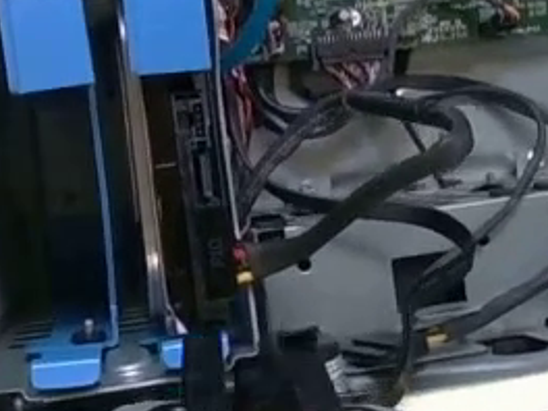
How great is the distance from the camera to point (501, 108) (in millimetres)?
379

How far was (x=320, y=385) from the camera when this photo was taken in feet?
0.411

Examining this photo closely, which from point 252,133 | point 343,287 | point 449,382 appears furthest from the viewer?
point 252,133

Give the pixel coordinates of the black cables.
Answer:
[393, 146]

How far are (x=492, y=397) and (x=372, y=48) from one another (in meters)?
0.181

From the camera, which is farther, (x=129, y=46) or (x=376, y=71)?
(x=376, y=71)

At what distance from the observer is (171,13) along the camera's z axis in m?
0.201

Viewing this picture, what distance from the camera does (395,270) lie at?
0.276 m

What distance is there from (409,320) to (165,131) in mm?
105

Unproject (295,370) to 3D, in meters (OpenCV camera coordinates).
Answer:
(0.003, 0.025, 0.132)

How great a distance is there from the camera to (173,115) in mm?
208

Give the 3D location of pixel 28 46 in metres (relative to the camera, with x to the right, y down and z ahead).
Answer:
(-0.060, -0.039, 0.194)

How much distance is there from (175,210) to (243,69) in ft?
0.495

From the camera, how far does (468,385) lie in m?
0.212

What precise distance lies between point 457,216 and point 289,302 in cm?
6.3

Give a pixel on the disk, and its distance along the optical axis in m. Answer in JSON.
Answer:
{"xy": [187, 169], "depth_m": 0.209}

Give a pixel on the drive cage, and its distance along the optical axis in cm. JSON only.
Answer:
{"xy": [52, 158], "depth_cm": 34.1}

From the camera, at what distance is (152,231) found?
21.0cm

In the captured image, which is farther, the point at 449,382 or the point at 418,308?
the point at 418,308

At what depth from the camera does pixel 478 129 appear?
14.89 inches
